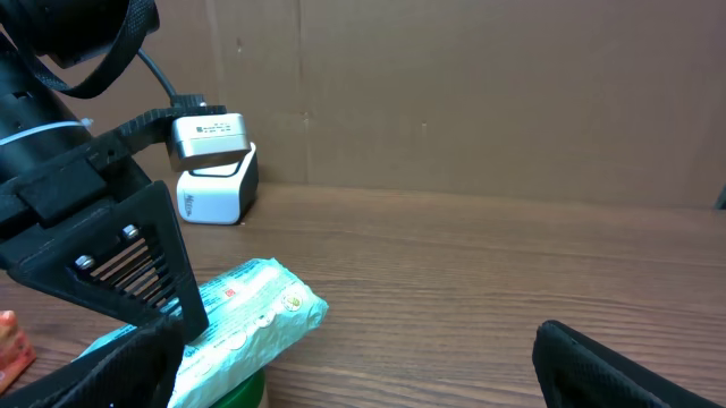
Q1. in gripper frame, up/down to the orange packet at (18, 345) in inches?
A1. Estimate: 6.1 in down.

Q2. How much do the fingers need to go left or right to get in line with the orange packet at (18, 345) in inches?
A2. Approximately 10.8 in to the left.

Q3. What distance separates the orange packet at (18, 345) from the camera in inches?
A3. The orange packet at (18, 345) sits about 11.5 in away.

